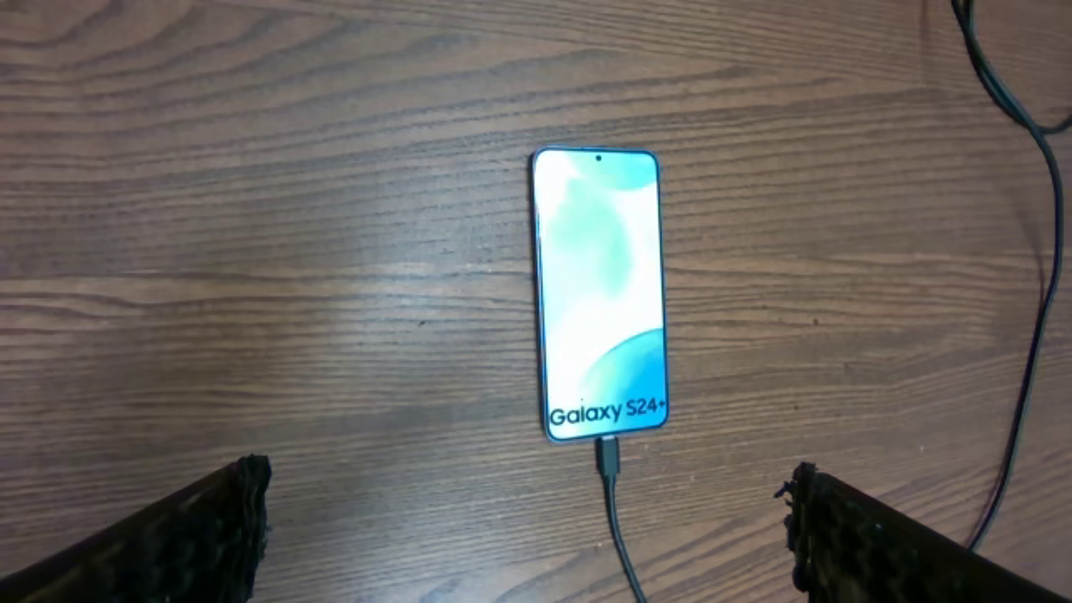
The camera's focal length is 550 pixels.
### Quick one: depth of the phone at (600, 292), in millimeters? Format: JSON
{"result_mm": 298}

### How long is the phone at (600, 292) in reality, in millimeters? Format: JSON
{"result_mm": 157}

